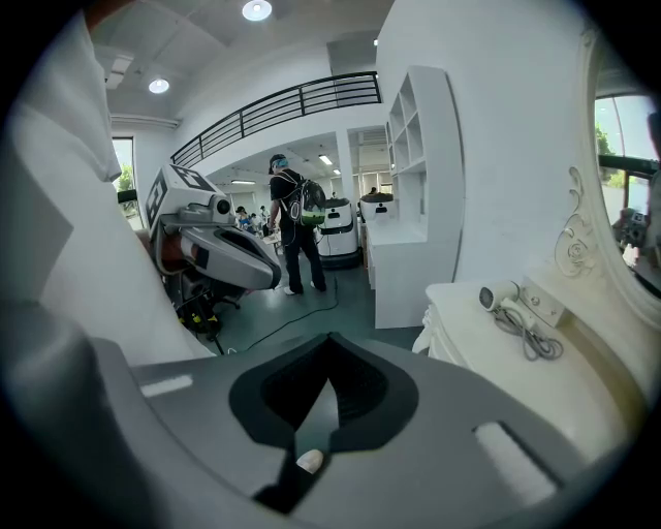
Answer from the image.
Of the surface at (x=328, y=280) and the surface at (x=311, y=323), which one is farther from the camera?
surface at (x=328, y=280)

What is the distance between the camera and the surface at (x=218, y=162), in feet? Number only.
10.3

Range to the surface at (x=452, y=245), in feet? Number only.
3.0

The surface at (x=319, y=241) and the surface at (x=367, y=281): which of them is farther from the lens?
surface at (x=319, y=241)

